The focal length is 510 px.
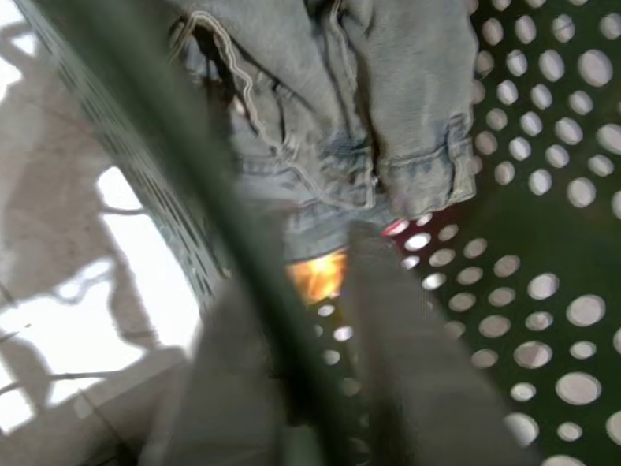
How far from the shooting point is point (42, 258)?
0.403 meters

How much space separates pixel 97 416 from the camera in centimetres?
45.3

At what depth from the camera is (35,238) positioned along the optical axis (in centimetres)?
39.7

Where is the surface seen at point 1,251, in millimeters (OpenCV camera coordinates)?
(-245, 15, 387)

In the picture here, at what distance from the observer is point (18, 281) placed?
15.66 inches

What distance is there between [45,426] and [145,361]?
4.01 inches

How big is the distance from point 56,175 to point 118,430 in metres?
0.245

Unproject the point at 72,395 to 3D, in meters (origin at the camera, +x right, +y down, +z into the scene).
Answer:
(-0.215, 0.146, 0.439)

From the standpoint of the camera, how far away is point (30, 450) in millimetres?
426

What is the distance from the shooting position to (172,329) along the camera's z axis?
1.576 feet

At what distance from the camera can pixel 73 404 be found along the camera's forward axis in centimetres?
44.0

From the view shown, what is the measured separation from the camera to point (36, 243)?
0.398 m

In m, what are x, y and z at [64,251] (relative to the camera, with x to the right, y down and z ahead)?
(-0.204, 0.015, 0.409)

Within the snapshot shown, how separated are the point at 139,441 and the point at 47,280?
0.612ft

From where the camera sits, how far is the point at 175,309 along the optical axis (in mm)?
477

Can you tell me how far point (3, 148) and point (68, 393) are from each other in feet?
0.717

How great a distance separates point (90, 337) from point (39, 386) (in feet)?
0.195

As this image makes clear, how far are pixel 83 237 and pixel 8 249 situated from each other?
5.8 centimetres
